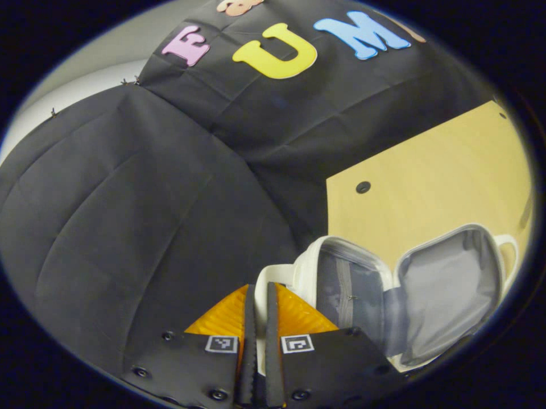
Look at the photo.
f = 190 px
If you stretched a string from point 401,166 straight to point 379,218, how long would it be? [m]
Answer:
0.260 meters
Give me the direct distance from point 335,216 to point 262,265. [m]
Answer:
0.575 meters
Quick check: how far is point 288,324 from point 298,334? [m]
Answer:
0.012 meters
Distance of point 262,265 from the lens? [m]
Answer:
1.001 meters
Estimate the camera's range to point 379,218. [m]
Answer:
0.504 meters
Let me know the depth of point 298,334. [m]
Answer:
0.072 meters
